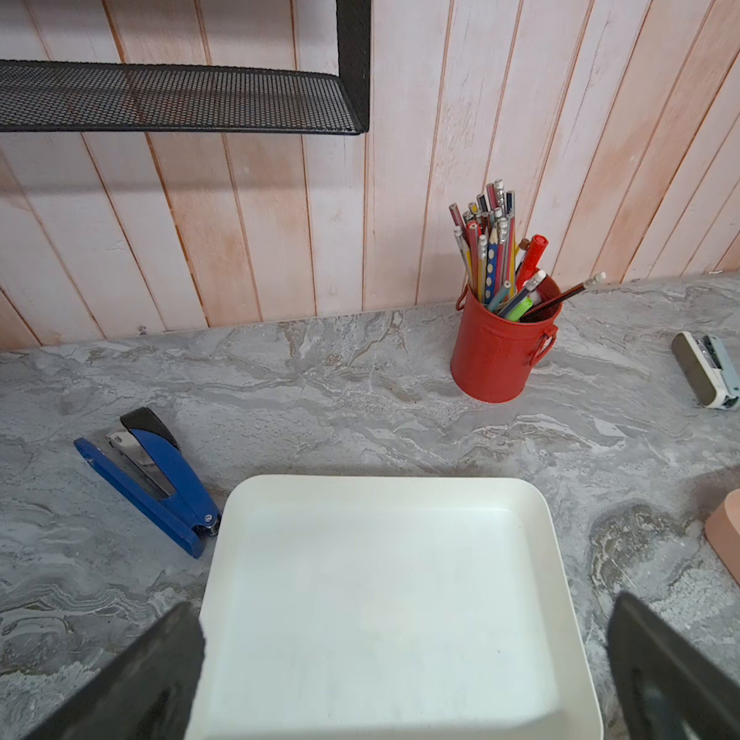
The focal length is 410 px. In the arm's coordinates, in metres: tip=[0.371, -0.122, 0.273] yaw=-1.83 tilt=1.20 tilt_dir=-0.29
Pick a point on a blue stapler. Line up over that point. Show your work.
Blue stapler: at (151, 473)
Spot straight below the gripper: (376, 719)
Gap right in the image: about -0.200 m
Gap up in the image: about 0.156 m
Image right, in the arm's axes = (cos(yaw), sin(yaw)) = (cos(-1.83), sin(-1.83)) = (-0.256, -0.967)
Image up, in the arm's axes = (-sin(yaw), cos(yaw)) = (0.967, -0.256)
Move = gap right * image right + gap up * image up = -0.200 * (-0.256, -0.967) + 0.156 * (0.967, -0.256) = (0.202, 0.153) m
Target = tip + move = (0.371, -0.122) + (0.202, 0.153) = (0.573, 0.031) m
Distance to move = sqrt(0.202^2 + 0.153^2) = 0.253 m
Already lined up (within 0.02 m)? 0.253 >= 0.02, so no
